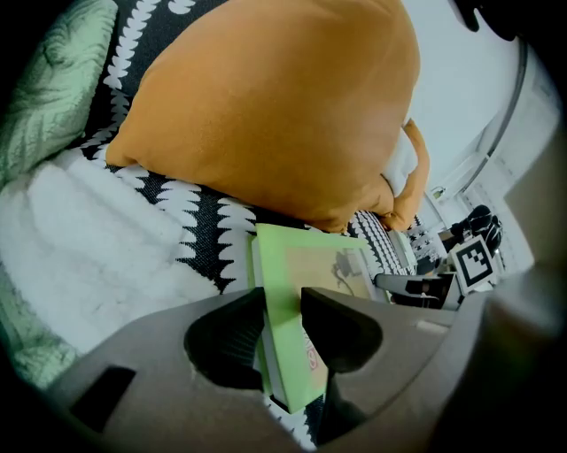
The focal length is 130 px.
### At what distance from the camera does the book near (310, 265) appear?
around 4.8 in

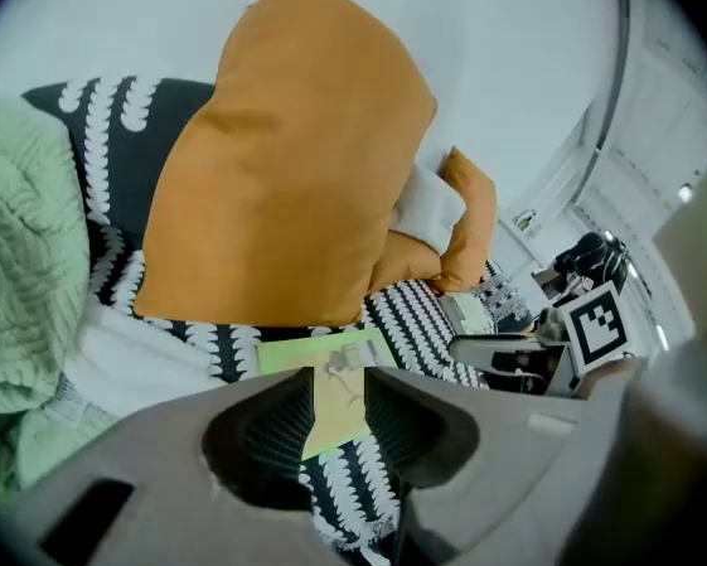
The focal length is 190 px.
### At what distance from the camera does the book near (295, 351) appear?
around 10.7 in

